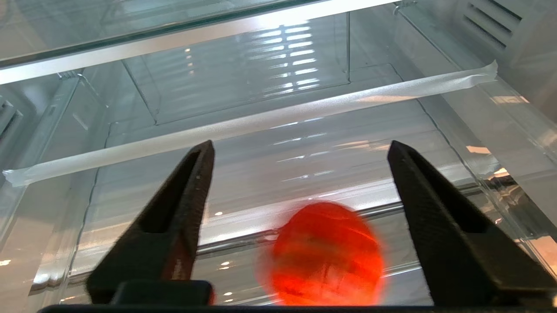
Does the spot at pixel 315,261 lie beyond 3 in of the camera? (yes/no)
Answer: yes
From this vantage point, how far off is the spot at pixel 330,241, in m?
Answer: 0.161 m
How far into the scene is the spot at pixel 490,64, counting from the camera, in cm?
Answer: 24.4 cm
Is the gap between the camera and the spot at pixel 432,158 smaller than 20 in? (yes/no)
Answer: yes
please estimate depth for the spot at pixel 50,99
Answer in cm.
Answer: 33.3 cm
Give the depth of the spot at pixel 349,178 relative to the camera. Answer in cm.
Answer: 28.4 cm
